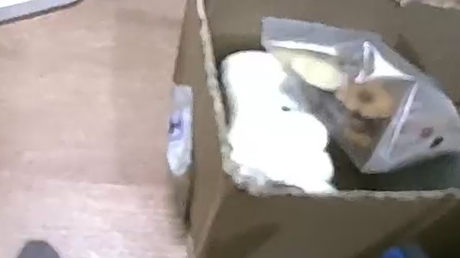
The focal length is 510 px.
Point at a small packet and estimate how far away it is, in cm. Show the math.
Position in the image: (380, 108)
Opposite edges: (324, 124), (403, 57)
Apparent span = √((403 − 324)² + (124 − 57)²) = 104 px
Real span ≈ 4.3 cm
Distance from the camera = focal length × real span ÷ apparent span = 510 × 4.3 ÷ 104 = 21.1 cm
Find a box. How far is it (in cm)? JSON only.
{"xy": [237, 228], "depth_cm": 15.7}
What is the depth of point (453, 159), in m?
0.209
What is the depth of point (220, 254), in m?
0.173
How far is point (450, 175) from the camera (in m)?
0.206
